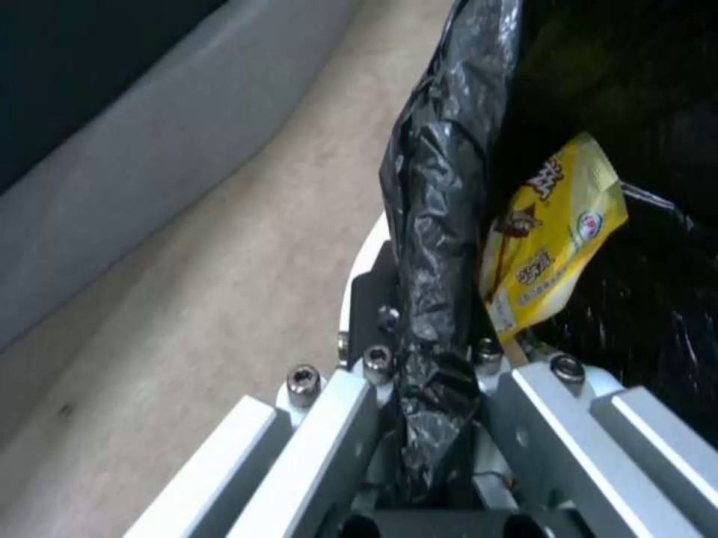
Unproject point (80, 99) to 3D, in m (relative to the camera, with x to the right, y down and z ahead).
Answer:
(-0.323, -0.150, 0.420)

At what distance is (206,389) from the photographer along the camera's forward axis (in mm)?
449

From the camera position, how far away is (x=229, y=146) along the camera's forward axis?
60.3 cm

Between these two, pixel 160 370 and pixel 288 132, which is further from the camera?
pixel 288 132

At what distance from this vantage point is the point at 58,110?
1.329ft

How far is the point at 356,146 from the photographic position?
628mm

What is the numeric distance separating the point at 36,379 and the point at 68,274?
0.370ft

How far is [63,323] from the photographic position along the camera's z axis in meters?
0.525

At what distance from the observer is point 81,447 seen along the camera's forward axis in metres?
0.431

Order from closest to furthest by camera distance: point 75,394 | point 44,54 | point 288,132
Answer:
point 44,54
point 75,394
point 288,132

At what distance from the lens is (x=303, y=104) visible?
702mm

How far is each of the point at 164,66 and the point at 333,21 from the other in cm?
37.0

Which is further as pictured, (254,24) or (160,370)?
(254,24)

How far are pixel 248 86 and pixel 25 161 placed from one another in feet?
0.974

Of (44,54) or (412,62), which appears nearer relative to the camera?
(44,54)

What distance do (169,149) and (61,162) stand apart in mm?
132

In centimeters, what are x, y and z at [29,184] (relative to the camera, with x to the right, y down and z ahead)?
(-37.7, -7.5, 41.4)

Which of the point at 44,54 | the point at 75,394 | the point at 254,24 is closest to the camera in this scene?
the point at 44,54

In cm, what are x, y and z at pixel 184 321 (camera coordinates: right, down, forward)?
(-23.9, 5.2, 50.1)

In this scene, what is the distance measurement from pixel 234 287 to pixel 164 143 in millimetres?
187

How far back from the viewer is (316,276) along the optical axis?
0.510 m

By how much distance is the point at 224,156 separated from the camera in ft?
1.991

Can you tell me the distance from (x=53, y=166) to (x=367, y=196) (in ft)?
1.315
